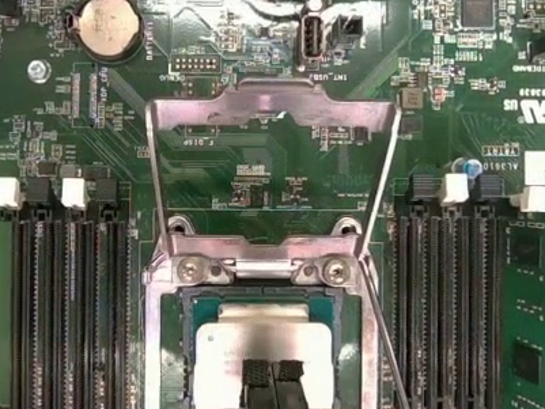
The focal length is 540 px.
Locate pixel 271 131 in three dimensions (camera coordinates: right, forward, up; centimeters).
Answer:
(-0.1, 17.8, 2.4)

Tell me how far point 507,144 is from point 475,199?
3.0cm

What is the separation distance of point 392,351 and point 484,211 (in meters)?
0.054

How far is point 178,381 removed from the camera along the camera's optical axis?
176 mm

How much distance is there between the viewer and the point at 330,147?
0.588 feet

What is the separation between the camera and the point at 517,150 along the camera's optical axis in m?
0.184

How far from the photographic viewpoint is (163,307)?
17.5cm

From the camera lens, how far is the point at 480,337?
18.1 centimetres

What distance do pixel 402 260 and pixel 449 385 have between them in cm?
4.3

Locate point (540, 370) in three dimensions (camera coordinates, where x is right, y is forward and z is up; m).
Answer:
(0.078, 0.163, -0.048)

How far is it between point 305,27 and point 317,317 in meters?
0.091

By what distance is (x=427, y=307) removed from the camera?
0.180 metres

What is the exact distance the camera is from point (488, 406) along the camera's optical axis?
0.182 metres

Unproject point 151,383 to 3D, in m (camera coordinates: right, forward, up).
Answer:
(-0.039, 0.176, -0.058)

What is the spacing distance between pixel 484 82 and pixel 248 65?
0.080 m

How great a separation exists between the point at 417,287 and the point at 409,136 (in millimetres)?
49

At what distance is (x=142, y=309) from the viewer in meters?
0.175

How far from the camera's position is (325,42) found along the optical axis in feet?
0.585
